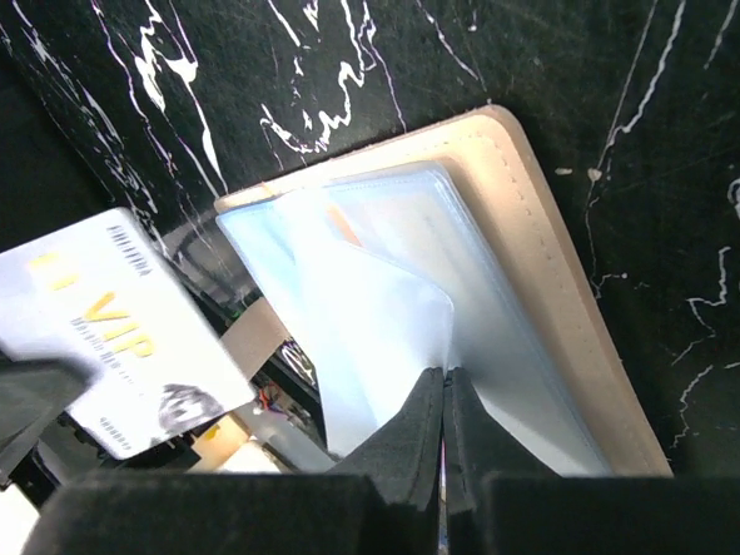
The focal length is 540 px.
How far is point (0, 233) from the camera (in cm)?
32.8
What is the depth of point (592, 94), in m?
0.072
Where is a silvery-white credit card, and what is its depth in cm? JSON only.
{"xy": [79, 297], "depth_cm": 16.7}
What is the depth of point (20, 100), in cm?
31.1
